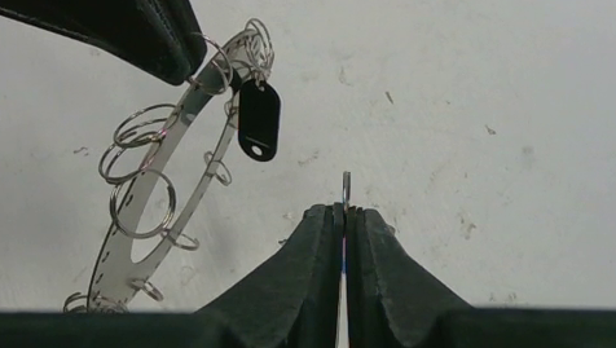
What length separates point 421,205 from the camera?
1.402ft

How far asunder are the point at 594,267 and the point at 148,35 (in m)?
0.396

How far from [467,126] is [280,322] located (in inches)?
16.64

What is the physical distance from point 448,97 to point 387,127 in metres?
0.069

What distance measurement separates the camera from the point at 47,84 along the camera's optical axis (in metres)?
0.413

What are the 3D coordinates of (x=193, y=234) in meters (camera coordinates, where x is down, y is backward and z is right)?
(0.040, -0.386, -0.076)

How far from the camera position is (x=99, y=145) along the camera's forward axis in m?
0.400

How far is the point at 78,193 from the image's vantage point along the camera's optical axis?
0.383 m

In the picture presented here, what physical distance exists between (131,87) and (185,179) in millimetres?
85

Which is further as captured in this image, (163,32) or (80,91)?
(80,91)

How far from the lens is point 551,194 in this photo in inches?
17.90

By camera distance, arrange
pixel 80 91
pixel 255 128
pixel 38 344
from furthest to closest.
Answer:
1. pixel 80 91
2. pixel 255 128
3. pixel 38 344

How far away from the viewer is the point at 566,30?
1.791ft

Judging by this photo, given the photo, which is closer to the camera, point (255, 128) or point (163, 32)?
point (163, 32)

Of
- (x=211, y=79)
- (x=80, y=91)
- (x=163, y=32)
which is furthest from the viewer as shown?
(x=80, y=91)

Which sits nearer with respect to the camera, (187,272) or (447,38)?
(187,272)

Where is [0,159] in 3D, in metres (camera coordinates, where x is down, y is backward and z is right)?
(-0.010, -0.384, -0.201)

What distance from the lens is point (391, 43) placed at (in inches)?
19.36

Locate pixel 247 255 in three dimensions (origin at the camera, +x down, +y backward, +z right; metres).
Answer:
(0.054, -0.386, -0.040)

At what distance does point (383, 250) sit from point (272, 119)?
0.530 ft

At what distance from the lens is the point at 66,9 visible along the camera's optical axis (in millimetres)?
176

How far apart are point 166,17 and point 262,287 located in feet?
0.370

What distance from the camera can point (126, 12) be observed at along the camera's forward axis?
0.171m
